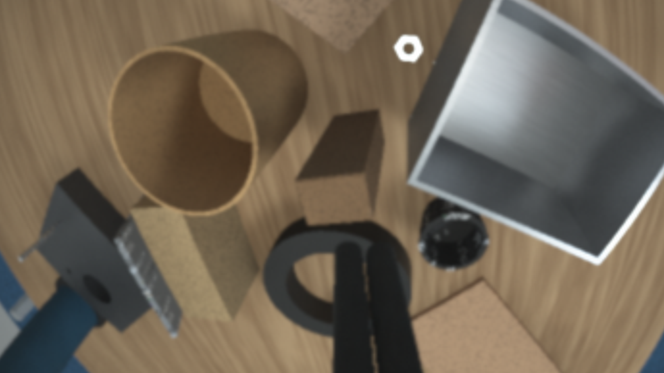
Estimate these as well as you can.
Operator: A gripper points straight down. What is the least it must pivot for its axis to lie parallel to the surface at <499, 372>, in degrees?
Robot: Approximately 82°.
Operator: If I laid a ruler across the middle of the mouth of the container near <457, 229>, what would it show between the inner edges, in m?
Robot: Approximately 0.038 metres.
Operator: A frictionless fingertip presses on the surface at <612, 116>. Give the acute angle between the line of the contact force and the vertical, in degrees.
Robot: Approximately 90°.
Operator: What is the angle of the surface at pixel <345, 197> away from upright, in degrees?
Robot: Approximately 90°.
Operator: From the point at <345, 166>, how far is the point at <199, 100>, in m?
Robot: Approximately 0.131 metres.
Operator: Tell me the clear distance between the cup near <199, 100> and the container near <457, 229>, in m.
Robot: Approximately 0.098 metres.
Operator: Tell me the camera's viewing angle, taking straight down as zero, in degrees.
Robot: Approximately 30°.
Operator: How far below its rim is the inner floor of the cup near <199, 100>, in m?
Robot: Approximately 0.085 metres.
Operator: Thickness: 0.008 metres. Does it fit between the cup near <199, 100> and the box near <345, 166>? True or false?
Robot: True.
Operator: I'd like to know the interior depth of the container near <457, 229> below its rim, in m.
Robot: Approximately 0.024 metres.
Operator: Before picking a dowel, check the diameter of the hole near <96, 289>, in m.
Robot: Approximately 0.042 metres.
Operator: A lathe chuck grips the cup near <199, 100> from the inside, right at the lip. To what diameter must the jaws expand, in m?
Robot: Approximately 0.076 metres.
